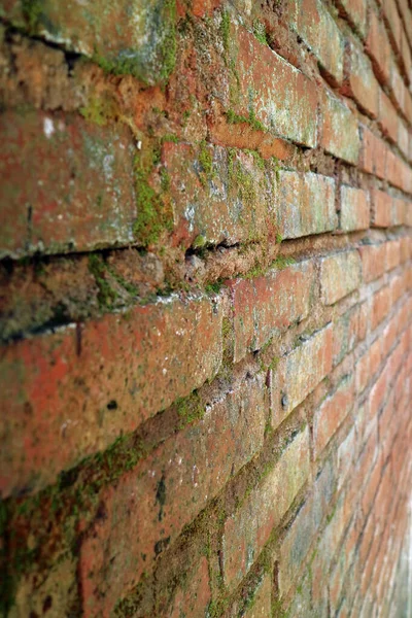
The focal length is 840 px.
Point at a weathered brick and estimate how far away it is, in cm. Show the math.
Position in the image: (167, 494)
Endpoints: (84, 614), (262, 383)
Apparent size = sqrt((262 - 84)^2 + (614 - 383)^2) = 292 px
Real size ≈ 18.0 cm
Depth = focal length * real size / apparent size = 840 * 18.0 / 292 = 51.8 cm
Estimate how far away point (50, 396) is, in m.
0.422
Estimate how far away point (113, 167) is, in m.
0.466
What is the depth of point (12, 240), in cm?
40.4
